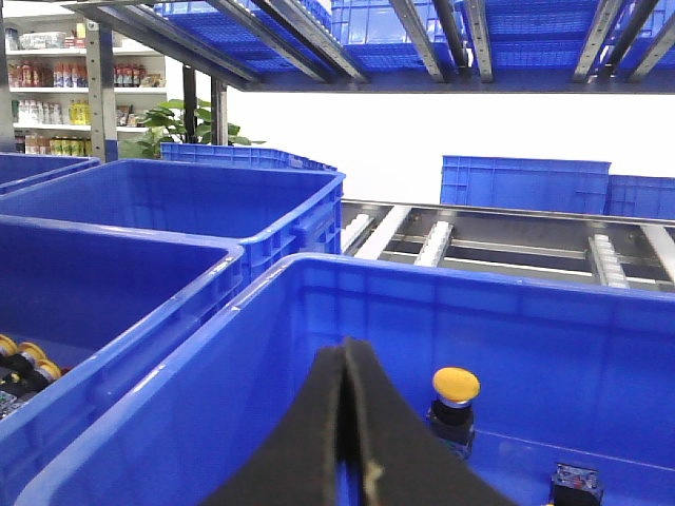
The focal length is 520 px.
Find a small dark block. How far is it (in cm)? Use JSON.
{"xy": [577, 483], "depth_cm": 40.1}
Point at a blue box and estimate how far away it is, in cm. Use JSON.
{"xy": [316, 272], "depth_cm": 49.3}
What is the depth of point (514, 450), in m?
0.47
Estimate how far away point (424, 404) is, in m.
0.50
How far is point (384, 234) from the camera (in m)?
1.00
